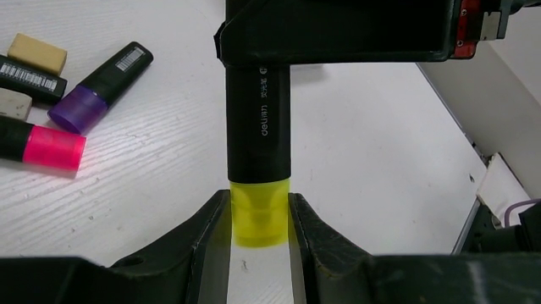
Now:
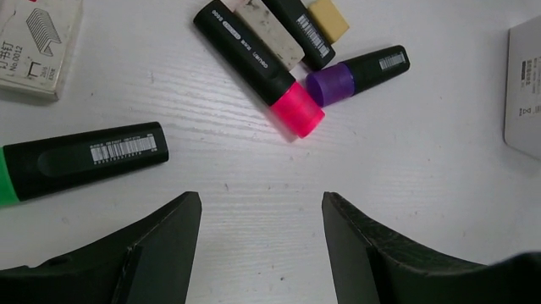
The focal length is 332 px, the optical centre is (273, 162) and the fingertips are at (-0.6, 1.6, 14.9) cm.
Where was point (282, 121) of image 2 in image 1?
[47, 166]
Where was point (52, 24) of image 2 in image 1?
out of view
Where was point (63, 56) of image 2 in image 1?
out of view
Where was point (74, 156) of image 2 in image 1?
out of view
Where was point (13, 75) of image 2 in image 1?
out of view
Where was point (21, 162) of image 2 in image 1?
out of view
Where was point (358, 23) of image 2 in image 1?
[78, 42]
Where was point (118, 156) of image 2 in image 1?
out of view
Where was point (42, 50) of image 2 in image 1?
out of view
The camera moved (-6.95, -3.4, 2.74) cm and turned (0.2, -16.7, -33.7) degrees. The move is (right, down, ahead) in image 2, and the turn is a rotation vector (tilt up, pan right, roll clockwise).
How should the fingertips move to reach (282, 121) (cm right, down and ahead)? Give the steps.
Match in image 1: (47, 166)
Lens distortion: small
Without the rotation = (47, 166) rotated by (-0.2, 16.7, 33.7) degrees = (193, 82)
Disparity in x = 193 - 282 = -89 px
Pixels from centre = 193 - 273 = -80 px
Depth = (focal length * move right - pixels from centre * move ahead) / disparity = (332 * (-6.95) - (-80) * 2.74) / (-89) = (-2307.4 - (-219.2)) / (-89) = -2088.2 / (-89) = 23.5 cm
Right of the camera = (x - centre x) * depth / focal length = (282 - 273) * 23.5 / 332 = 0.6 cm
Down from the camera = (y - centre y) * depth / focal length = (121 - 162) * 23.5 / 332 = -2.9 cm
From the fingertips = (right, down, depth) - fingertips = (0.6, -2.9, 23.5) - (-0.6, 1.6, 14.9) = (1.2, -4.5, 8.6) cm
Between the fingers? no
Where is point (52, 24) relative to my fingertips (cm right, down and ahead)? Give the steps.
Match in image 1: out of view, so can't triangulate
Depth by eye ~ 16.2 cm
Right of the camera = (x - centre x) * depth / focal length = (52 - 273) * 16.2 / 332 = -10.8 cm
Down from the camera = (y - centre y) * depth / focal length = (24 - 162) * 16.2 / 332 = -6.7 cm
From the fingertips = (right, down, depth) - fingertips = (-10.8, -6.7, 16.2) - (-0.6, 1.6, 14.9) = (-10.2, -8.3, 1.3) cm
Between the fingers? no
